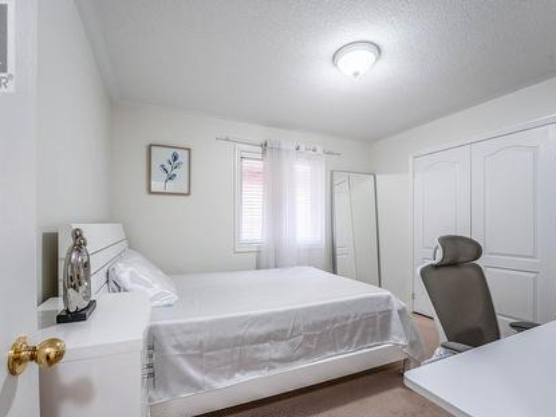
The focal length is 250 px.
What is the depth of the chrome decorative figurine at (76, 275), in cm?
102.7
